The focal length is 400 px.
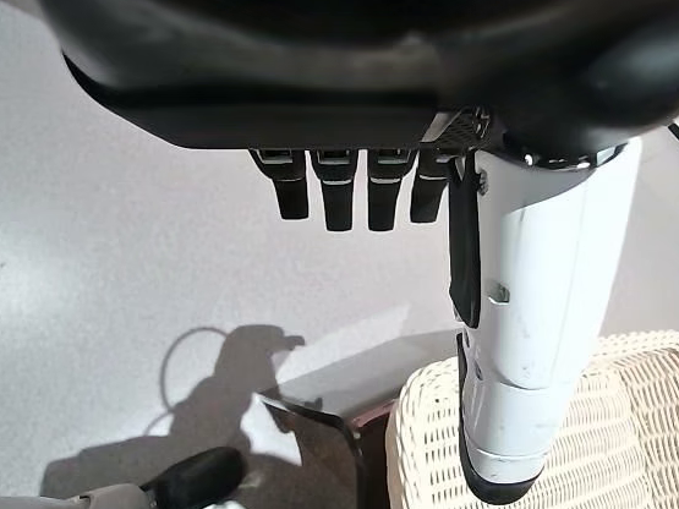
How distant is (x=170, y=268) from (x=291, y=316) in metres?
0.204

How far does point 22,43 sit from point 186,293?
54.0 centimetres

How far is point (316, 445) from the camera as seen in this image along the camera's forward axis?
1.971 feet

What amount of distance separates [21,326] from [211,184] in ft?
1.112

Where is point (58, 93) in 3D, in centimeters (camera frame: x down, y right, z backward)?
(-27.5, -48.0, -70.8)

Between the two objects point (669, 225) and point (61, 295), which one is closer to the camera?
point (61, 295)

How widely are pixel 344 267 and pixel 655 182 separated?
89.1 cm

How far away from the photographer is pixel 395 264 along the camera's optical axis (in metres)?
0.752

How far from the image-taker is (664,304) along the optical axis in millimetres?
837

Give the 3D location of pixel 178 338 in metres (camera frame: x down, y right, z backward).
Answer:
(0.125, -0.239, -0.608)

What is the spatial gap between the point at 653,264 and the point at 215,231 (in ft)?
3.146

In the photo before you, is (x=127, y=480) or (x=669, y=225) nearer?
(x=127, y=480)

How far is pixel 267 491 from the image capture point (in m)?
0.565

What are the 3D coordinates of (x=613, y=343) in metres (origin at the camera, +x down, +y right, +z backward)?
(0.077, 0.237, -0.329)

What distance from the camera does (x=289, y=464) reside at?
584 mm

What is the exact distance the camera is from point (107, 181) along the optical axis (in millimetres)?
672

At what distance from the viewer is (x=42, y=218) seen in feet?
2.045

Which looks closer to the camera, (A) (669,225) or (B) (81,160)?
(B) (81,160)

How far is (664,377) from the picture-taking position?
351 millimetres

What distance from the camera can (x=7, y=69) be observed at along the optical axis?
2.293 ft

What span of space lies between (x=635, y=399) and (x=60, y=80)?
0.957 meters
